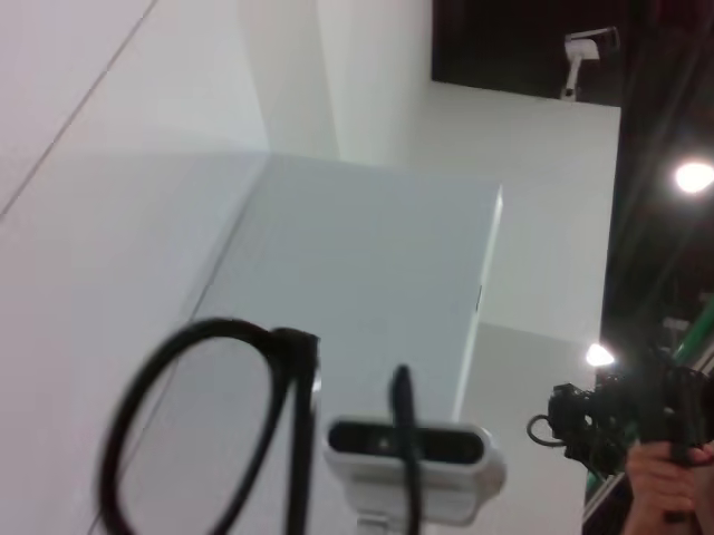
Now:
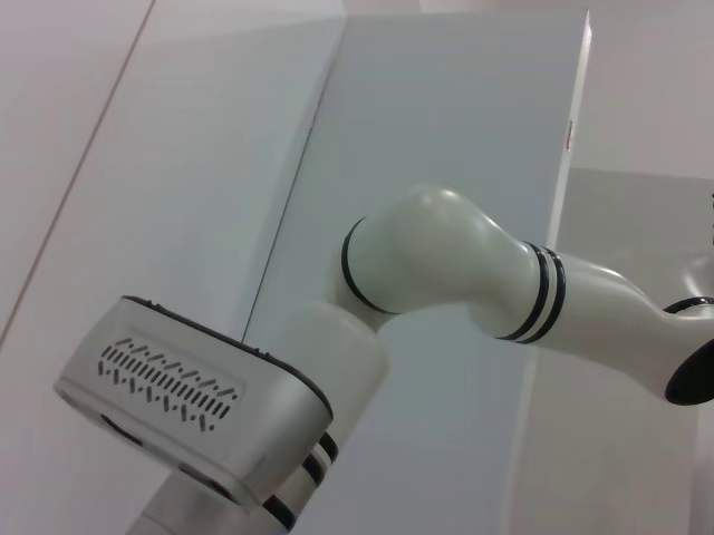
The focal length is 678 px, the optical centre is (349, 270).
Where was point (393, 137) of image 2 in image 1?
[306, 277]
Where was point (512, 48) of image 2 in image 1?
[430, 207]
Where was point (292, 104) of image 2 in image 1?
[206, 230]
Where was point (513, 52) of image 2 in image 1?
[430, 211]
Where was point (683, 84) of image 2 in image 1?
[566, 254]
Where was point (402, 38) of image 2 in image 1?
[324, 181]
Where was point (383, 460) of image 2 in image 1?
out of view
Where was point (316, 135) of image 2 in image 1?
[226, 264]
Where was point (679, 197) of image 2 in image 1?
[561, 360]
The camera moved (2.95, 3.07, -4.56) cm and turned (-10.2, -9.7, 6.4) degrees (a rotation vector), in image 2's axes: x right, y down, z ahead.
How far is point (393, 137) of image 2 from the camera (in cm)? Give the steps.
Same point in image 1: (306, 277)
Lens distortion: small
Corrected for the turn = (306, 277) rotated by (10.2, 9.7, -6.4) degrees = (416, 153)
Disparity in x = 416 - 393 = 23 px
Pixels from centre = 416 - 349 = 67 px
Depth = (focal length · move right - pixels from centre · move ahead) / disparity = (678 · 2.95 - 67 · (-4.56)) / 23 = (2000.1 - (-305.52)) / 23 = 2305.62 / 23 = 100.2 cm
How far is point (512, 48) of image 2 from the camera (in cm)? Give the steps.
Same point in image 1: (430, 207)
Lens distortion: small
Corrected for the turn = (430, 207) rotated by (10.2, 9.7, -6.4) degrees = (540, 61)
Disparity in x = 540 - 512 = 28 px
Pixels from centre = 540 - 349 = 191 px
Depth = (focal length · move right - pixels from centre · move ahead) / disparity = (678 · 2.95 - 191 · (-4.56)) / 28 = (2000.1 - (-870.96)) / 28 = 2871.06 / 28 = 102.5 cm
